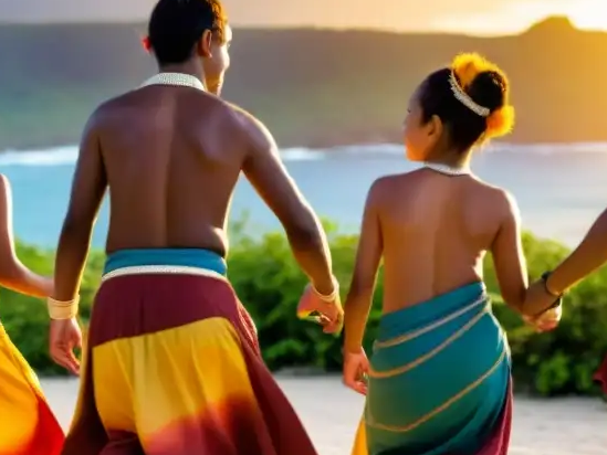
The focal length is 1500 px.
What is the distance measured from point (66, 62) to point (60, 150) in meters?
1.27

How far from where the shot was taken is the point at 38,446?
16.5 ft

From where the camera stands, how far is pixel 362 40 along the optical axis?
1967 centimetres

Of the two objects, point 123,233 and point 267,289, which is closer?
point 123,233

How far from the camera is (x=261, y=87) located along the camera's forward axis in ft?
64.0

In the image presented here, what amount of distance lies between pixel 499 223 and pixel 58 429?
1724mm

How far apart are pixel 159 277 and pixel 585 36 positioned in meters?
15.7

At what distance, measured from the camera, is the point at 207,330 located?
4.04m

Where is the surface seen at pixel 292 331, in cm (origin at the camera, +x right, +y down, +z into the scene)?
(-8, 71, 1016)

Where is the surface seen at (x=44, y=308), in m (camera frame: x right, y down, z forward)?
(-1.83, 0.57, 10.52)

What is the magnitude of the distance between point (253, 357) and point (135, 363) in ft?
1.09

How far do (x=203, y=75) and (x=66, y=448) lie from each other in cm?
111

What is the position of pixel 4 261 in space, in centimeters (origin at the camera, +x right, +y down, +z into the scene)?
(-99, 11, 493)

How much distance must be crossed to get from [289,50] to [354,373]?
49.6 ft

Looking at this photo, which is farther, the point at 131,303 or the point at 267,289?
the point at 267,289

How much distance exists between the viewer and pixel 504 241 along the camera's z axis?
4.32m

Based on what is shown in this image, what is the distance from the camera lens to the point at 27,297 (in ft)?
35.2

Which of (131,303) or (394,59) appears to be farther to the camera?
(394,59)

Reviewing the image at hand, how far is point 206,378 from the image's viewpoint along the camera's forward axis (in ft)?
13.2

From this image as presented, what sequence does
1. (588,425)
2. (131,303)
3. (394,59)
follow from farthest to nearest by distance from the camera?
(394,59), (588,425), (131,303)

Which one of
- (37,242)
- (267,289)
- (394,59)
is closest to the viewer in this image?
(267,289)

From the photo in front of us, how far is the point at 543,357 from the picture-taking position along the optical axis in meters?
9.32

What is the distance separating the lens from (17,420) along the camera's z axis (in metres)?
5.02
